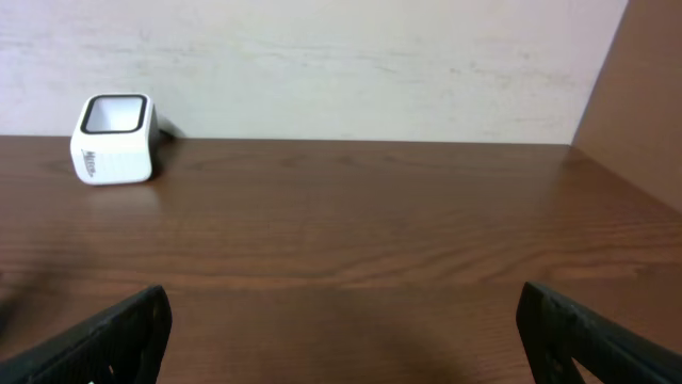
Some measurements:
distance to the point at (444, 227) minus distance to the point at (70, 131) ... -15 centimetres
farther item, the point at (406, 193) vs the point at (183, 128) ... the point at (183, 128)
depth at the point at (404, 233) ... 40 centimetres
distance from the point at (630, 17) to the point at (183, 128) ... 76 centimetres
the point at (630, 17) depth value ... 56 centimetres
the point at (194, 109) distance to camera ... 57 centimetres
